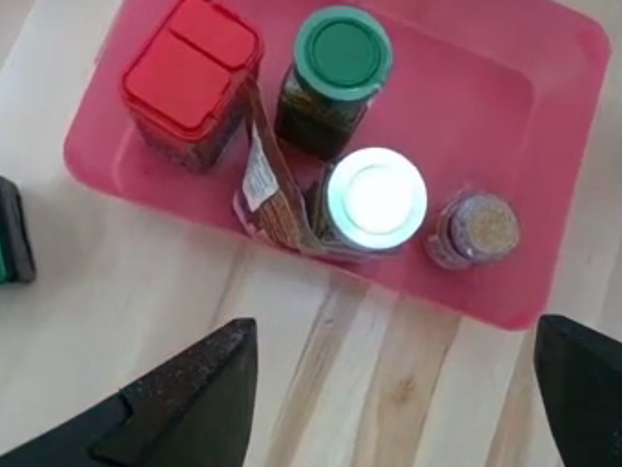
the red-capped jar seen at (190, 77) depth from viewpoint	0.276 m
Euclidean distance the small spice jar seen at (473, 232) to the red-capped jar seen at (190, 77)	0.163 m
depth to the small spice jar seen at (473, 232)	0.312 m
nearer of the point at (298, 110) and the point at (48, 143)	the point at (298, 110)
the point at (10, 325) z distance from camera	0.332 m
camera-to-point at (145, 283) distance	0.343 m
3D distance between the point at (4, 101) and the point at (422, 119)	0.247 m
